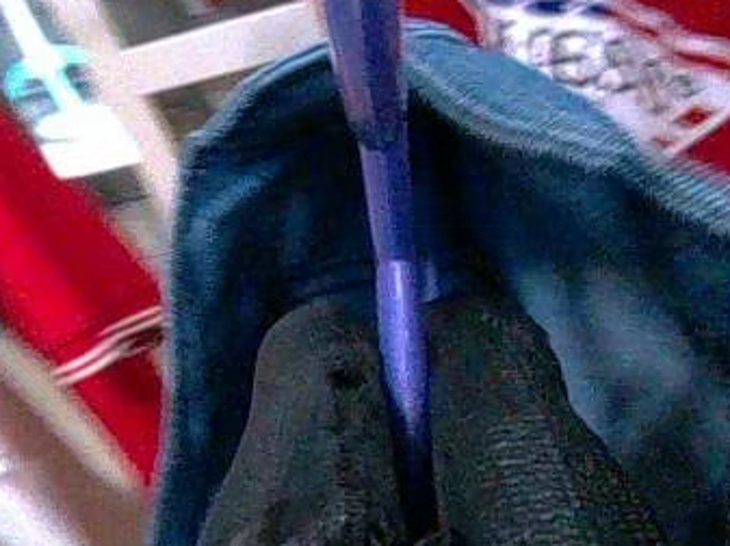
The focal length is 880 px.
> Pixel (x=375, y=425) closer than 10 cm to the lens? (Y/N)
Y
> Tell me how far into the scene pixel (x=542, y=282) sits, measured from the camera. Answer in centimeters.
roughly 11.1 cm
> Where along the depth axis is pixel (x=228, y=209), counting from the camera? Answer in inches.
roughly 4.8 in
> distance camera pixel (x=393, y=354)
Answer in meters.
roughly 0.078 m
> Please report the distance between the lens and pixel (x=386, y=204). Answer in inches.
roughly 3.0 in
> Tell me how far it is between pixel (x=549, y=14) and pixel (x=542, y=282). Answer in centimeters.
roughly 41.8 cm
